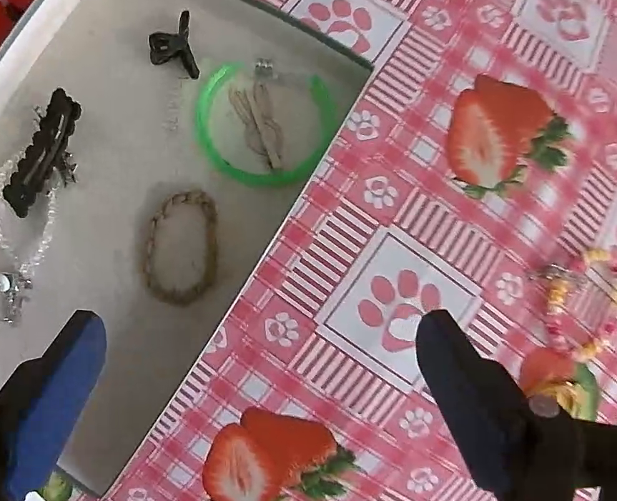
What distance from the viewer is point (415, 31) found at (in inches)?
10.07

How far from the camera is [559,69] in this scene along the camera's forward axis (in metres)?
0.253

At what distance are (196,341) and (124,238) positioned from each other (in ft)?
0.239

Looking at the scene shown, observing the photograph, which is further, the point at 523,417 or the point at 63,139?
the point at 63,139

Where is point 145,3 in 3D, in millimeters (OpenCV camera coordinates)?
(-105, -161, 242)

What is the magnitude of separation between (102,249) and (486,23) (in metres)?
0.289

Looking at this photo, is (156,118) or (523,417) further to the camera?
(156,118)

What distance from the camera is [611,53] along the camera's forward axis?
254 millimetres

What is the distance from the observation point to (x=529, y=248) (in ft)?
0.812

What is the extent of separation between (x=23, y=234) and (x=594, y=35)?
42.6 centimetres

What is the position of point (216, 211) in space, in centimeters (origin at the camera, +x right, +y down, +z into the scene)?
(-5.1, -2.2, 24.2)

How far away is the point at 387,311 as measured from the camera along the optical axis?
24.6 centimetres

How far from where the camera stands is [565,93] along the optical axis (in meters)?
0.252

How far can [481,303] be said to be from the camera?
9.69 inches

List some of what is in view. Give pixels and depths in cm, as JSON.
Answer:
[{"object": "tablecloth", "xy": [520, 13], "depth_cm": 25.7}]

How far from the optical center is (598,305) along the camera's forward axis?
0.246 metres

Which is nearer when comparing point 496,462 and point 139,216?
point 496,462

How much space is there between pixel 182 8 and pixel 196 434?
10.45 inches
